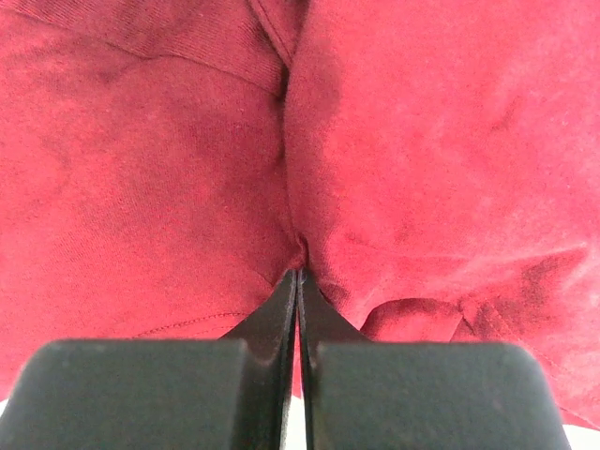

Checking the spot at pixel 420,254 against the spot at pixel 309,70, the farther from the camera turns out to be the spot at pixel 420,254.
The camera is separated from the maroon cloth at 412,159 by five inches.
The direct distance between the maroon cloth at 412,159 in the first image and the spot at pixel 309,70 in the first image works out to two inches.
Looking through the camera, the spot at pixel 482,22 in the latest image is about four inches away.
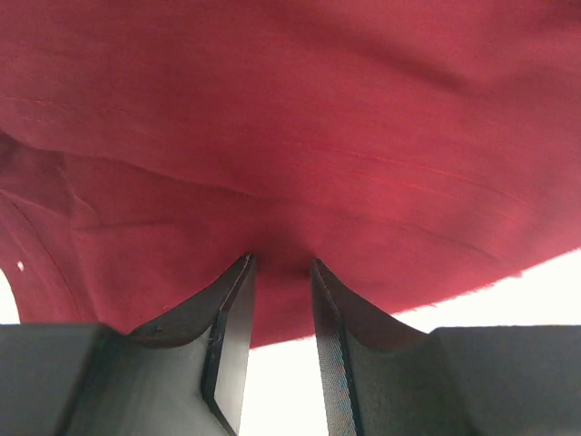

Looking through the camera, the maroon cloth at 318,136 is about five inches away.
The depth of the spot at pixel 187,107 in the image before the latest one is five inches.
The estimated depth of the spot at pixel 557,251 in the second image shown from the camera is six inches.
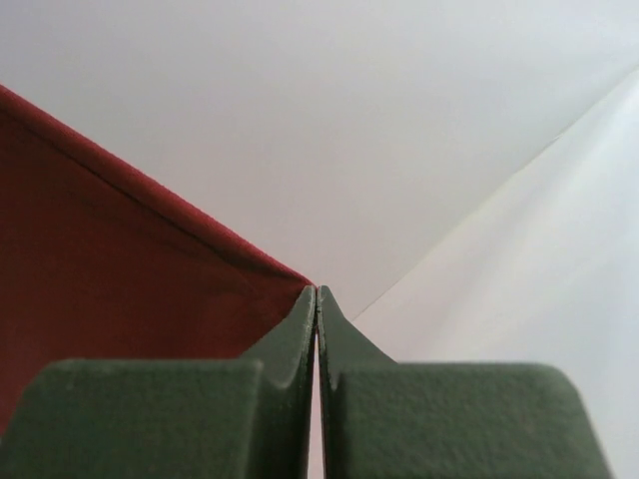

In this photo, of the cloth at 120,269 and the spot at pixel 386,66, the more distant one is the spot at pixel 386,66.
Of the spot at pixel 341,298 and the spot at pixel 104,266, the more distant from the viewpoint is the spot at pixel 341,298.
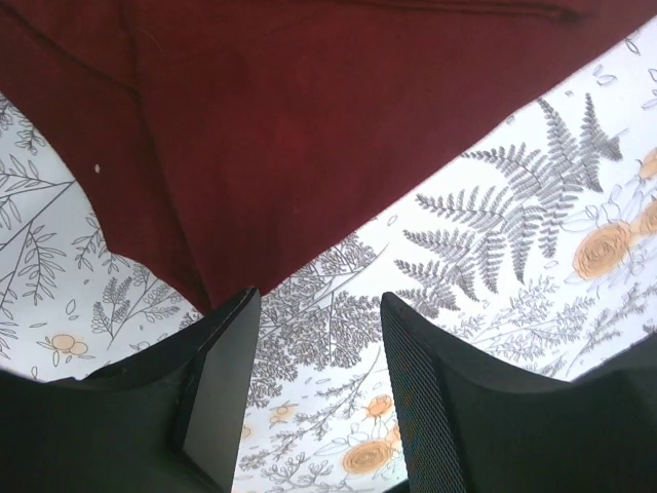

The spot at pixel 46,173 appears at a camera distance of six inches.
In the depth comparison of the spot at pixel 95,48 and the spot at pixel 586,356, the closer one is the spot at pixel 95,48.
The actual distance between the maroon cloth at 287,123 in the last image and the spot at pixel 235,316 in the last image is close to three inches.
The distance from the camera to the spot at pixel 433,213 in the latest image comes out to eight inches.
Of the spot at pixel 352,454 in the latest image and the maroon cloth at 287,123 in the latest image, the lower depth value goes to the maroon cloth at 287,123 in the latest image.
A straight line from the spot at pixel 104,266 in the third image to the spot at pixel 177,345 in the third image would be two inches long.
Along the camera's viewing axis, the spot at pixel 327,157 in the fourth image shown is seven inches out.
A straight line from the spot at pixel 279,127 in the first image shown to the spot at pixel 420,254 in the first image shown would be three inches long.
